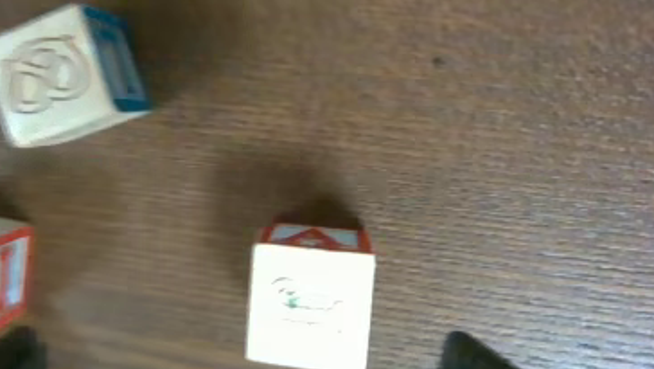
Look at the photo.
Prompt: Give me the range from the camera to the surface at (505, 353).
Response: About 178 millimeters

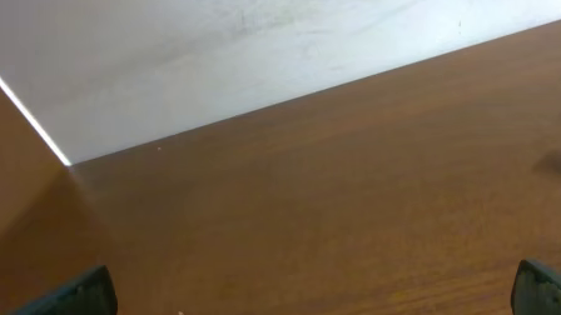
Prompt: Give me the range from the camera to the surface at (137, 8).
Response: About 584 millimeters

